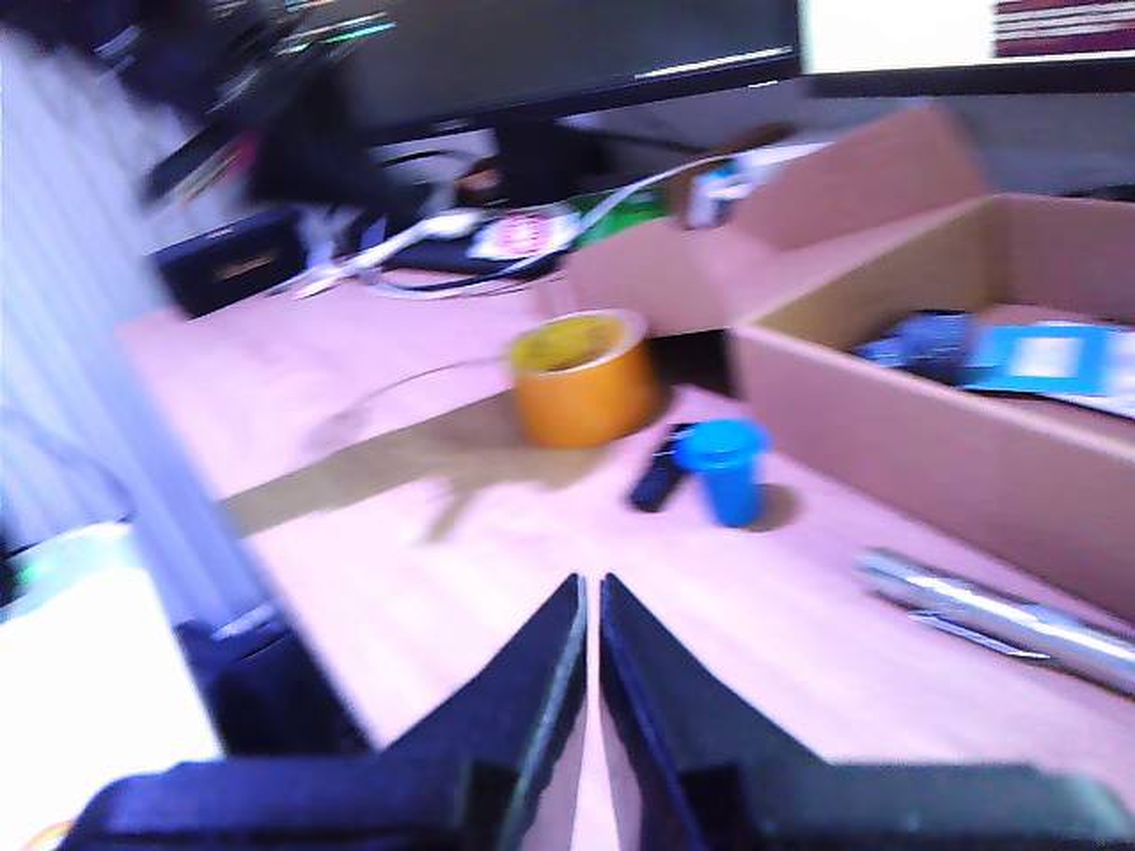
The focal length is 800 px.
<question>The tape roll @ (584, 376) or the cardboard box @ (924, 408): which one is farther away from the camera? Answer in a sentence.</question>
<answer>Checking the tape roll @ (584, 376) against the cardboard box @ (924, 408), the farther from the camera turns out to be the tape roll.</answer>
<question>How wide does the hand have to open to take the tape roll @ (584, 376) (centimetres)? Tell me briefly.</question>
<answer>For the tape roll @ (584, 376), the width is 8.4 cm.</answer>
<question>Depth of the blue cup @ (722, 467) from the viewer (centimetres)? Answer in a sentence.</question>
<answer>The distance from the camera to the blue cup @ (722, 467) is 34.9 cm.</answer>
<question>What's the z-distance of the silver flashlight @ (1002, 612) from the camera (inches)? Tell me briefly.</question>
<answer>The depth of the silver flashlight @ (1002, 612) is 10.9 in.</answer>
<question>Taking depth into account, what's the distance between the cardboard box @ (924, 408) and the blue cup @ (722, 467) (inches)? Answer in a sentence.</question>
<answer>The blue cup @ (722, 467) lies at a distance from the cardboard box @ (924, 408) of about 3.3 in.</answer>
